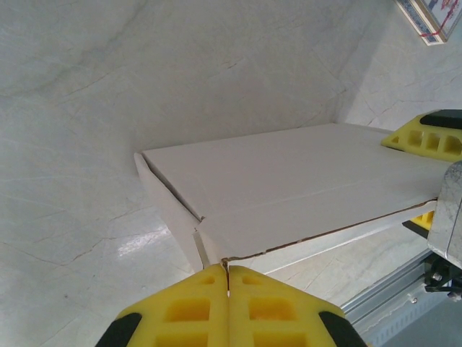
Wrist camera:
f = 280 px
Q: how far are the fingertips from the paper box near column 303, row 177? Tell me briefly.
7.1 cm away.
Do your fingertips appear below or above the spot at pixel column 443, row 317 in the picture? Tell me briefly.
The fingertips appear above the spot at pixel column 443, row 317 in the picture.
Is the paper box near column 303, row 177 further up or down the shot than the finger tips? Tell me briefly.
The paper box near column 303, row 177 is further up in the shot.
